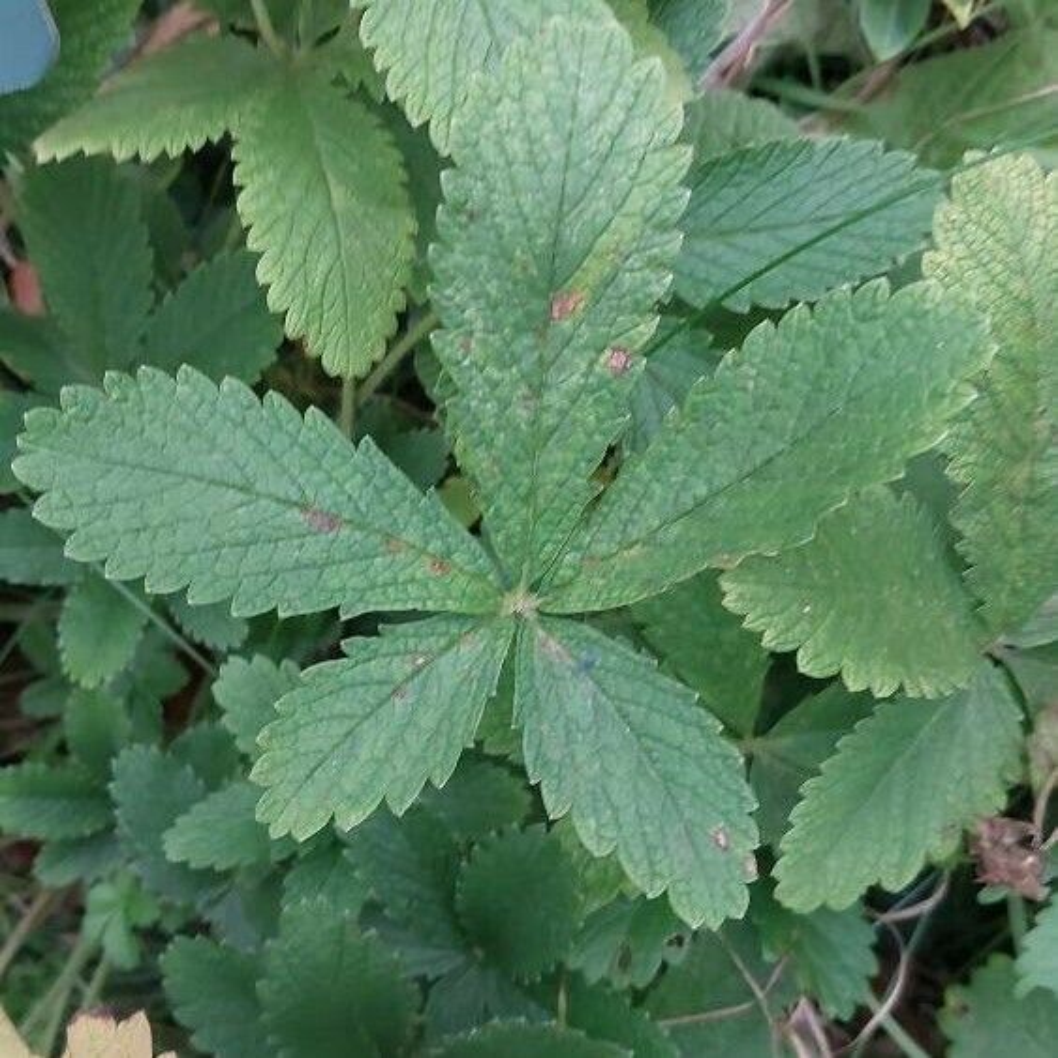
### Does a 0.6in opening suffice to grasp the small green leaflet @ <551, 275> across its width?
no

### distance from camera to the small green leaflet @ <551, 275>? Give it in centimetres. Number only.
23.6

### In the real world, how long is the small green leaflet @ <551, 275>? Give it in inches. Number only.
2.5

